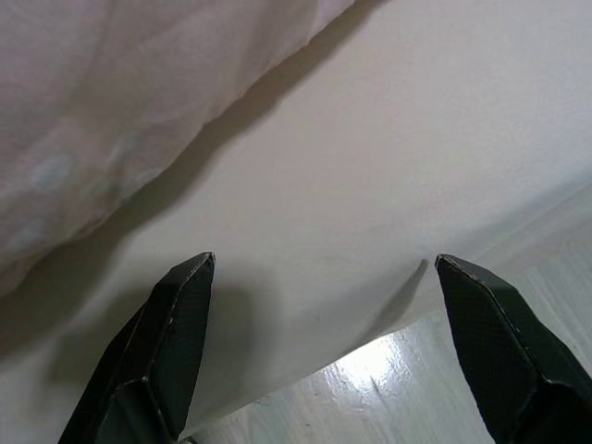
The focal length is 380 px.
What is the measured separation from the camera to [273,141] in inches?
5.08

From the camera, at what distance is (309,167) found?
130 mm

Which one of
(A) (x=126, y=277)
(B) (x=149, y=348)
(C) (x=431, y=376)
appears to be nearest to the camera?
(B) (x=149, y=348)

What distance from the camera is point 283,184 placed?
4.98 inches

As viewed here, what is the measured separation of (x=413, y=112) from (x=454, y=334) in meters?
0.087

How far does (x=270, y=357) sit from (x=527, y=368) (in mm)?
80

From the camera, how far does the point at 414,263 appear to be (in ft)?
0.422

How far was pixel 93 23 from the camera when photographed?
62 mm

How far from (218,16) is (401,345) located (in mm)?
563

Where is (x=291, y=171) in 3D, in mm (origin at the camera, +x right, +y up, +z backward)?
(-2, 16, -129)

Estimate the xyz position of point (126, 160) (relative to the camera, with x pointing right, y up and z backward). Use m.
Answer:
(-0.038, 0.013, -0.083)

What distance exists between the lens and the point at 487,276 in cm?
8.9

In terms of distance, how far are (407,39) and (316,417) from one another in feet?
1.616

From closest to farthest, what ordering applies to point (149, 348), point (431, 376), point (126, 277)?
point (149, 348) → point (126, 277) → point (431, 376)

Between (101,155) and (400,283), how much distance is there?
0.328 ft

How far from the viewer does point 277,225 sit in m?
0.123

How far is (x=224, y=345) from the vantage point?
122 millimetres

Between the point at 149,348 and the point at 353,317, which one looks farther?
the point at 353,317

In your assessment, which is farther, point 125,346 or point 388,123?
point 388,123

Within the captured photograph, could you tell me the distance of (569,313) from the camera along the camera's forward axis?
1.928 ft

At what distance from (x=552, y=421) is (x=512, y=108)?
124 millimetres

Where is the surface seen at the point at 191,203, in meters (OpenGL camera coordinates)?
(-0.034, 0.005, -0.122)

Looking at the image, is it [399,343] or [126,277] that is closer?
[126,277]
